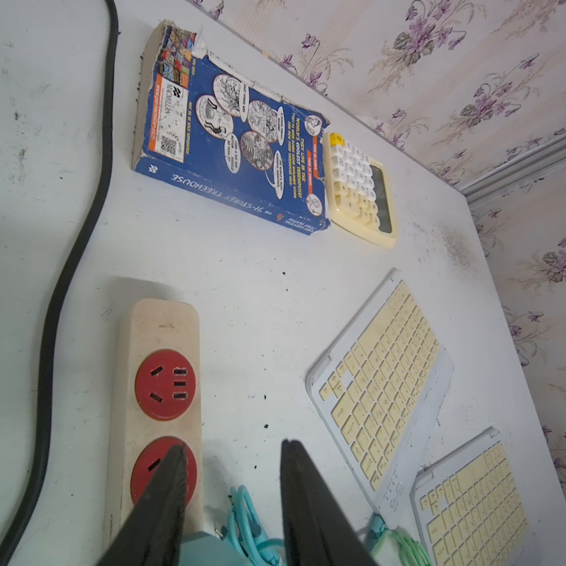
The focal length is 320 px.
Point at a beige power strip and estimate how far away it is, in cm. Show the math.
Location: (156, 413)
Opposite edges: (111, 422), (201, 422)
Apparent span = 201 - 111 = 90 px
Physical span ≈ 5.0 cm
Distance from the camera = focal length · physical span / apparent span = 320 · 5.0 / 90 = 17.8 cm
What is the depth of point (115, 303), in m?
0.21
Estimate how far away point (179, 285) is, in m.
0.24
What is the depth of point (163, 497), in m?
0.07
